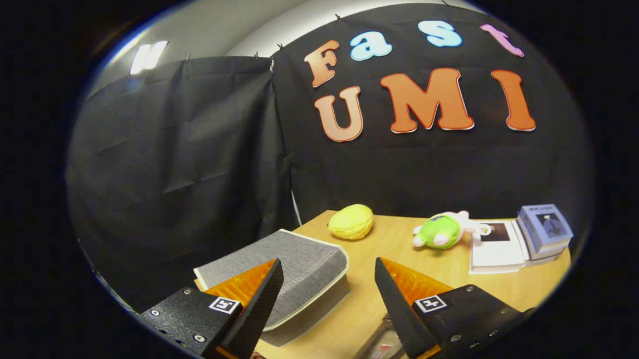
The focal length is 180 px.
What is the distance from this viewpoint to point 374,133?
2.619 ft

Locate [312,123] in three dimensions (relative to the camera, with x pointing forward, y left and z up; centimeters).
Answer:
(104.3, 4.3, 38.1)

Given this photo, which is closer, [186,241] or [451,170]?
[451,170]

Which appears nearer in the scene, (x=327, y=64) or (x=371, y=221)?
(x=371, y=221)

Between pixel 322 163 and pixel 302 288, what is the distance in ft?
2.932

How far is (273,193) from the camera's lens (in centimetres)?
113.8

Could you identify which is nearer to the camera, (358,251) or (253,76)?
(358,251)

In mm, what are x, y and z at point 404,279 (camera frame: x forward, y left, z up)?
(95, -55, -77)

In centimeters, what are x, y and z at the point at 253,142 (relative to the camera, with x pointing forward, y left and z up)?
(109.3, 42.1, 27.4)

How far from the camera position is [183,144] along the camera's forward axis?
2.609 feet

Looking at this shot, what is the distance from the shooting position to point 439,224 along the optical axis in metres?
0.385

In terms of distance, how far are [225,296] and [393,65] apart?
3.102 feet

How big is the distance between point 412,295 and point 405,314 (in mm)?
19

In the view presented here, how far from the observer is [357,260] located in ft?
1.552

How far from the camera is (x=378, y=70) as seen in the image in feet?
2.222

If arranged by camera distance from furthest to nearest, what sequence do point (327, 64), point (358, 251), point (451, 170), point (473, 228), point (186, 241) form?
point (327, 64)
point (186, 241)
point (451, 170)
point (358, 251)
point (473, 228)

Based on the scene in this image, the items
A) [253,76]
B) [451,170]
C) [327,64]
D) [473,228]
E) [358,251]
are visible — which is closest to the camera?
[473,228]

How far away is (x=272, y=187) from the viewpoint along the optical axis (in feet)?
3.733

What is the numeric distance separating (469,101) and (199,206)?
4.509 ft

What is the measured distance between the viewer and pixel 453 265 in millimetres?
310

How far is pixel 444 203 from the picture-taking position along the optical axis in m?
0.633

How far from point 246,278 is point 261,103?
50.29 inches

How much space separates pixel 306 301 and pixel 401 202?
0.695 m
